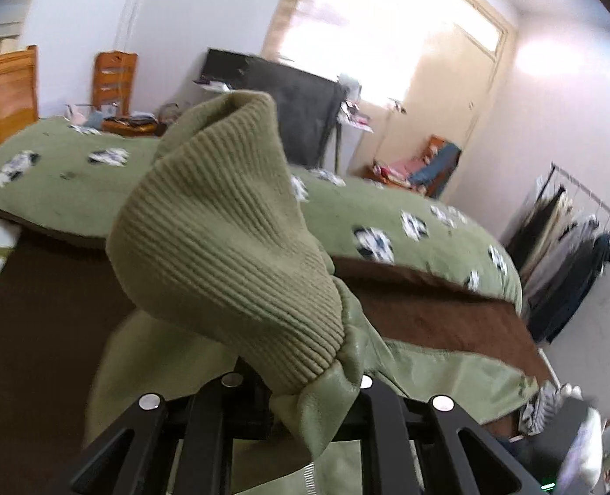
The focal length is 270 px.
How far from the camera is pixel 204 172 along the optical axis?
6.2 cm

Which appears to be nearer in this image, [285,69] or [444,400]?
[444,400]

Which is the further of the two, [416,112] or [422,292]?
[416,112]

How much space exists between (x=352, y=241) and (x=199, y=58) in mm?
1710

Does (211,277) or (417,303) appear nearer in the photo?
(211,277)

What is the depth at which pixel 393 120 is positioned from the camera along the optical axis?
6.112 ft

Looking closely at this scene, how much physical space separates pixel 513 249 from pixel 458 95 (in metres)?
1.42

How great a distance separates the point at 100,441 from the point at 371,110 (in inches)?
84.41

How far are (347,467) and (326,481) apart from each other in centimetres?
3.9

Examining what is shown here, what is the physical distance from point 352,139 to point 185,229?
205.5cm

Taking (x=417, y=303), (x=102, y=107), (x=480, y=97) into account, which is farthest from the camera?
(x=480, y=97)

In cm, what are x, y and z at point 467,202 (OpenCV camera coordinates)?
(145.4, -41.8, 206.2)

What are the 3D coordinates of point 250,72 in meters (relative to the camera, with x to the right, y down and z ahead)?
(-0.214, -0.719, 0.913)

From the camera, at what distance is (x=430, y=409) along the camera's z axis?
0.07m

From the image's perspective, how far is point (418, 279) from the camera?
66.8cm

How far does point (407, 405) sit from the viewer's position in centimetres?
7.5

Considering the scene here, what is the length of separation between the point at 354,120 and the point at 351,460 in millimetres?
1647

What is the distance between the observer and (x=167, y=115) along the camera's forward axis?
141.3 cm

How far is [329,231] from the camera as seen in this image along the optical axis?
0.58 meters

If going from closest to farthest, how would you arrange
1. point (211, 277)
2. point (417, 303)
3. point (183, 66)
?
1. point (211, 277)
2. point (417, 303)
3. point (183, 66)

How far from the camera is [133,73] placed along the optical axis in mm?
1248

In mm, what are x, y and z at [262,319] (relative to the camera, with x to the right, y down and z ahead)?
(-11, 18, 67)

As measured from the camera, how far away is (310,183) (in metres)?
0.68
